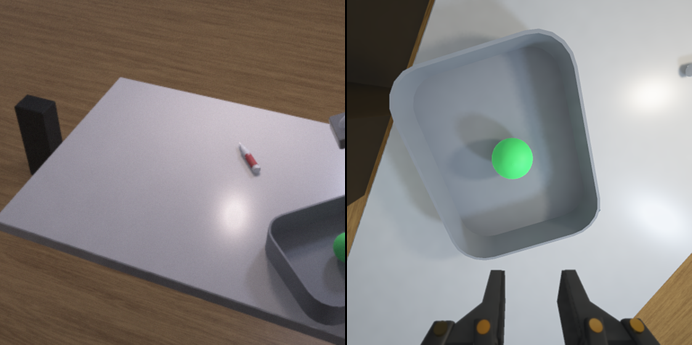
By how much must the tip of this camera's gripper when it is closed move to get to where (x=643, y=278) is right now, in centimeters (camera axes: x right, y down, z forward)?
(24.6, 15.9, 31.3)

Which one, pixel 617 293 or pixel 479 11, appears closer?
pixel 479 11

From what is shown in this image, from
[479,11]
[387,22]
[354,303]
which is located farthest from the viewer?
[387,22]

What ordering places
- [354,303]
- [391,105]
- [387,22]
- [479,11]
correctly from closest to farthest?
[391,105]
[479,11]
[354,303]
[387,22]

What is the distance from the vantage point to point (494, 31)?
260 mm

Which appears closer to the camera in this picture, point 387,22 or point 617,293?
point 617,293

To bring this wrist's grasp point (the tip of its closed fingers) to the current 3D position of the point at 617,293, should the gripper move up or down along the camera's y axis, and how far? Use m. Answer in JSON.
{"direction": "down", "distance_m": 0.194}

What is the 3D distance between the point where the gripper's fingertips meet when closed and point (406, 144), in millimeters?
218

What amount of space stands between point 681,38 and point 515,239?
373 mm

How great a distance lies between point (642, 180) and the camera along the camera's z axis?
0.344 metres

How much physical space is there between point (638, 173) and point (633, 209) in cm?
6.6

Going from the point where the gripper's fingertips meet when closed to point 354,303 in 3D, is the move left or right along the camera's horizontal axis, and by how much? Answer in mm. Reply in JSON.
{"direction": "left", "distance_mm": 316}

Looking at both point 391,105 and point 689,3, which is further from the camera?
point 689,3

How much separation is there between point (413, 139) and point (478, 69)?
0.125 metres

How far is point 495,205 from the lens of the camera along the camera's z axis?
33.5 cm

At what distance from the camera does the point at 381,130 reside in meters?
0.992

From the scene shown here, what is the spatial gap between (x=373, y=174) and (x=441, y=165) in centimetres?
104.6

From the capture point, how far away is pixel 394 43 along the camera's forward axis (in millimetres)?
792

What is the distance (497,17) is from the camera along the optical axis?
0.256 meters

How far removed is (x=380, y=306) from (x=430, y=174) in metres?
0.312

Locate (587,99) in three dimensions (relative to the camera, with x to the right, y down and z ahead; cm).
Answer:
(9.8, -10.6, 29.5)

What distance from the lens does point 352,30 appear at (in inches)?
23.09

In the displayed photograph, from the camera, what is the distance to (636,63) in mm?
284

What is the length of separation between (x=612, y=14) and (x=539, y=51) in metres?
0.105

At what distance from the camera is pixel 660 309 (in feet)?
5.300

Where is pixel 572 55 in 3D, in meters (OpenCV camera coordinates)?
(0.059, -0.129, 0.225)

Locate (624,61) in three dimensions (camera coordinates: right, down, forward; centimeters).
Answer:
(14.5, -15.4, 28.3)
